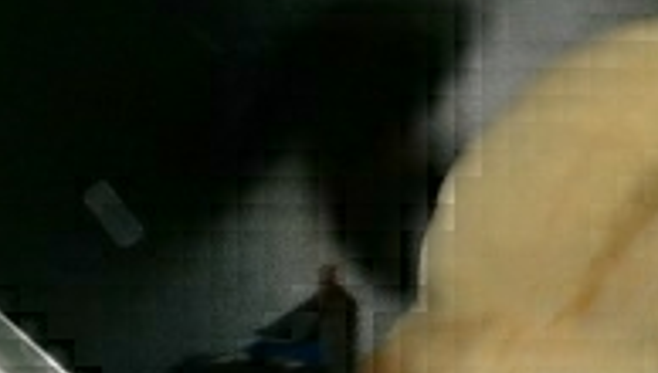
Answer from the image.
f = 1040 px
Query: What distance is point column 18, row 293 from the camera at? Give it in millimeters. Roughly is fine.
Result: 276 millimeters
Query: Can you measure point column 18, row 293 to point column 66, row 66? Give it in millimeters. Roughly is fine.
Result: 60 millimeters
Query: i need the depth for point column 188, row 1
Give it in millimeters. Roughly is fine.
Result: 273 millimeters
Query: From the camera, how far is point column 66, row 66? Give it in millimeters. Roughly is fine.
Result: 271 millimeters
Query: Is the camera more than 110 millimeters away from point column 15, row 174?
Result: Yes
